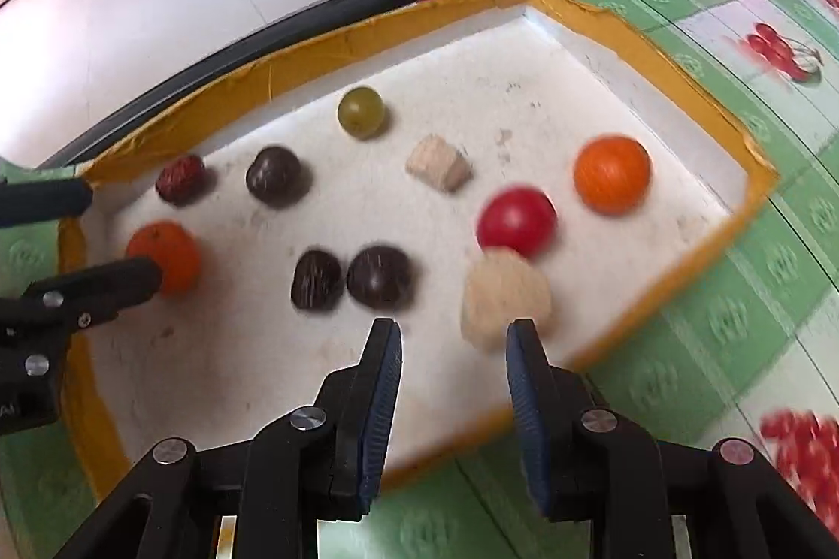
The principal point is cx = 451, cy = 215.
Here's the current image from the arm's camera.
[request] Where in 3D space is the red date, relative to the camera? Use the camera axes x right, y down, z forward and give the answer in cm.
[reply] [-13.3, -1.6, 20.1]
[request] How is the small beige chunk positioned relative to the camera? Give its x, y, z in cm, where the axes are x right, y down, z forward.
[reply] [-0.4, -2.1, 19.5]
